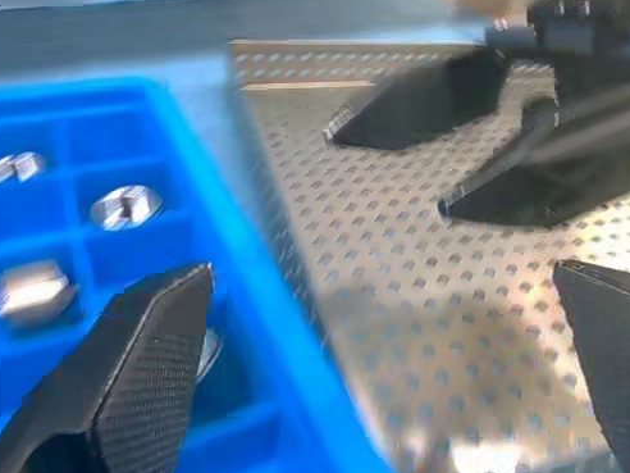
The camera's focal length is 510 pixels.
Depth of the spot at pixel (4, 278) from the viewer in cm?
Seen from the camera, the spot at pixel (4, 278) lies at a depth of 20.3 centimeters.
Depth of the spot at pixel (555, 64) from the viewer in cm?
Seen from the camera, the spot at pixel (555, 64) lies at a depth of 16.6 centimeters.
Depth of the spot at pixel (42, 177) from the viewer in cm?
Seen from the camera, the spot at pixel (42, 177) lies at a depth of 25.5 centimeters.
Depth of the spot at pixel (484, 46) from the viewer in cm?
Seen from the camera, the spot at pixel (484, 46) lies at a depth of 18.8 centimeters.
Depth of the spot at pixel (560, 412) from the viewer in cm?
Seen from the camera, the spot at pixel (560, 412) lies at a depth of 21.4 centimeters.
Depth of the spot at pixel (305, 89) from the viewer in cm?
Seen from the camera, the spot at pixel (305, 89) lies at a depth of 46.3 centimeters.
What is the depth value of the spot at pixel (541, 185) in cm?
The distance from the camera to the spot at pixel (541, 185) is 12.4 centimeters.
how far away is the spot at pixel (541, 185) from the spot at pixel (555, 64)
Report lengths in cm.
The estimated distance from the spot at pixel (541, 185) to the spot at pixel (555, 64) is 6.6 centimeters.
